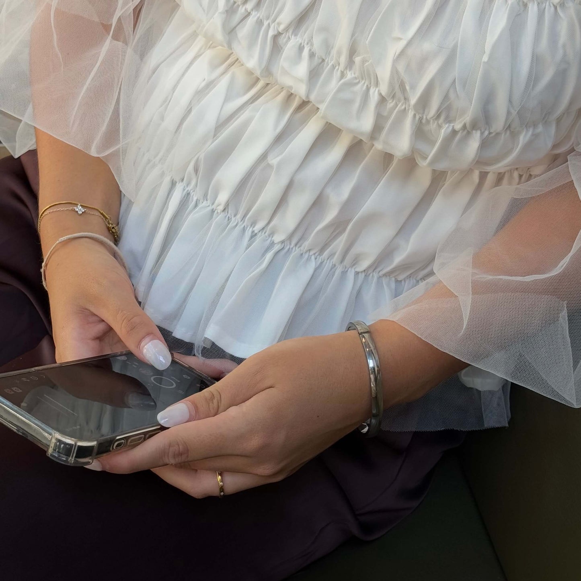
I'd like the real length of the silver bangle seen at <373, 377>, please. 6.3 centimetres
Range to the silver bangle seen at <373, 377>? 45.4 centimetres
camera to the gold chain bracelet seen at <81, 211> distance pls 53.4 centimetres
